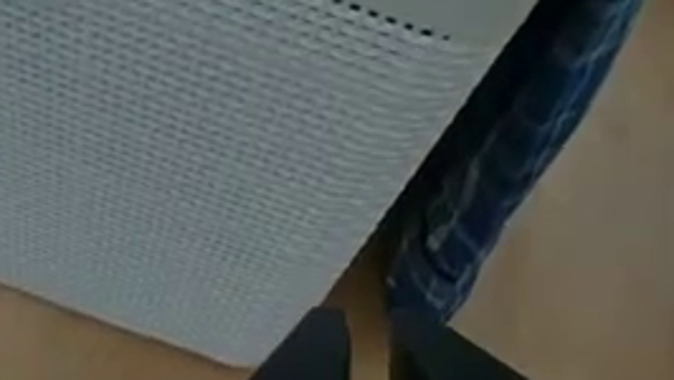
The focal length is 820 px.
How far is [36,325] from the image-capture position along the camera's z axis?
316 mm

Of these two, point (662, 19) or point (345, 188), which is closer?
point (345, 188)

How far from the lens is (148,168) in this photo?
22.7 centimetres

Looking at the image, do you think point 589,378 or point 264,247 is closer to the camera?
point 264,247

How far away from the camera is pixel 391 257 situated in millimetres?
377

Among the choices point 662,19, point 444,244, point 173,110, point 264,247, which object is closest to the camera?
point 173,110

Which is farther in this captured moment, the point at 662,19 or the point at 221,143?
the point at 662,19

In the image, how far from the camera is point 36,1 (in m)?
0.190

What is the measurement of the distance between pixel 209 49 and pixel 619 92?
405mm

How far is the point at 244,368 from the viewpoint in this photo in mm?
331

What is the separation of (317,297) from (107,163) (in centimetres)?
8.4

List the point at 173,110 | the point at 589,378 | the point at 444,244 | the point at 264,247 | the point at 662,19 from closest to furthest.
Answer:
the point at 173,110, the point at 264,247, the point at 444,244, the point at 589,378, the point at 662,19

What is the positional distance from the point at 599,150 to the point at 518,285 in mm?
128

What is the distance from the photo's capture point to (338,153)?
20.9 centimetres

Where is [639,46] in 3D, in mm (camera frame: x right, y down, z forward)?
(207, -98, 575)

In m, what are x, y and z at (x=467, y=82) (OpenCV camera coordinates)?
(0.029, -0.024, 0.185)

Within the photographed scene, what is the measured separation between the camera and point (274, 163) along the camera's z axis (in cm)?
21.4

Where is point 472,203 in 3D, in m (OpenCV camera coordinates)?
(0.046, 0.005, 0.286)

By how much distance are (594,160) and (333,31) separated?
34.1 cm

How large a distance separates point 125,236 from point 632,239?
0.294 meters

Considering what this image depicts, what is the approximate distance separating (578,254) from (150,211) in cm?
25.9

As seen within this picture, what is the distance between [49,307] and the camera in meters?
0.322

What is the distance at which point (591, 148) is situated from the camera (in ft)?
1.600
